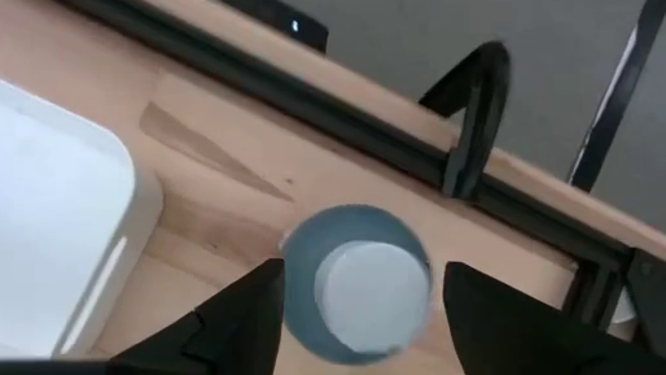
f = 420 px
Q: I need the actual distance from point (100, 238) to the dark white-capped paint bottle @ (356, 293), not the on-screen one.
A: 195 millimetres
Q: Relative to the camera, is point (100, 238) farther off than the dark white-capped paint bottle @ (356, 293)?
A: Yes
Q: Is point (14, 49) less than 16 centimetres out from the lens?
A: No
